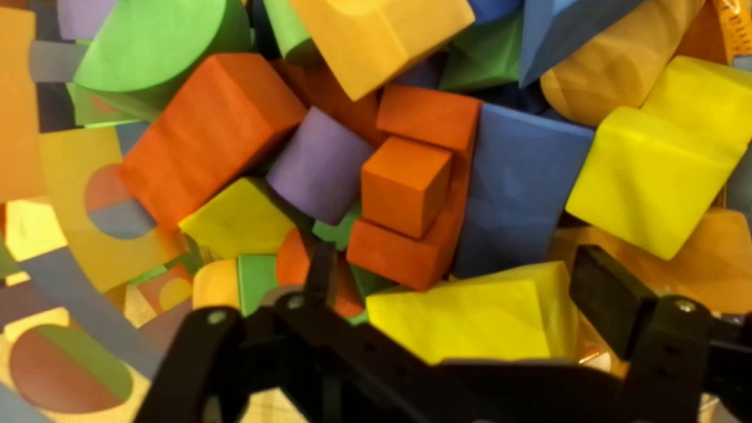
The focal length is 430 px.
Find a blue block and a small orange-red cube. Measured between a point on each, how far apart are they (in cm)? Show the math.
Blue block: pixel (520, 194), depth ≈ 15.9 cm
Small orange-red cube: pixel (406, 187), depth ≈ 15.0 cm
Offset across the image ≈ 4.3 cm
Depth offset = 15.9 - 15.0 = 0.9 cm
Total distance = √(offset across the image² + depth offset²) = √(4.3² + 0.9²) = 4.4 cm
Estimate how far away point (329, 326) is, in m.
0.100
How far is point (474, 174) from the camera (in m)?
0.165
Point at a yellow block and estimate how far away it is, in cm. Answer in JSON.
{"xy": [458, 316], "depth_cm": 15.9}
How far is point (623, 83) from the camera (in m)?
0.154
